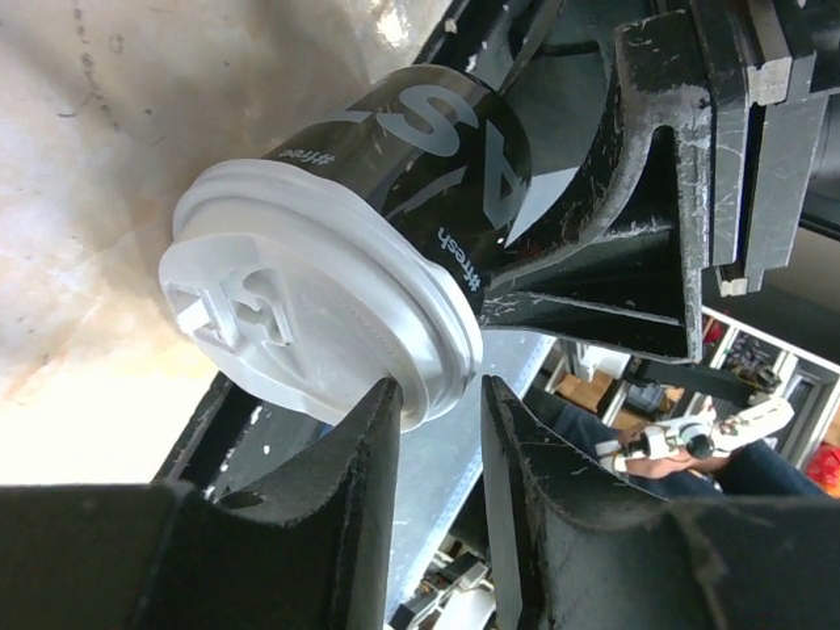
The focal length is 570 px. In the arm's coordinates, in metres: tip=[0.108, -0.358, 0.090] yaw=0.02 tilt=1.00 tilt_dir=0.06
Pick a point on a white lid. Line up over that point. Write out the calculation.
White lid: pixel (311, 301)
Where the gripper would land: (224, 274)
Error right in the picture ≈ -0.013 m (measured parallel to the ground, though from here the point appears right of the landing spot)
Error up in the picture ≈ 0.032 m (measured parallel to the ground, though from here the point appears below the landing spot)
Picture right, in the arm's axes = (cos(yaw), sin(yaw)) = (cos(0.02), sin(0.02)) = (1.000, 0.020)
Picture up, in the arm's axes = (-sin(yaw), cos(yaw)) = (-0.020, 1.000)
Move = error right · picture right + error up · picture up = -0.013 · (1.000, 0.020) + 0.032 · (-0.020, 1.000) = (-0.014, 0.032) m
Target = tip + move = (0.108, -0.358) + (-0.014, 0.032) = (0.094, -0.326) m
Length of the move = √((-0.014)² + 0.032²) = 0.035 m
Already lined up (within 0.02 m)? 0.035 ≥ 0.02, so no
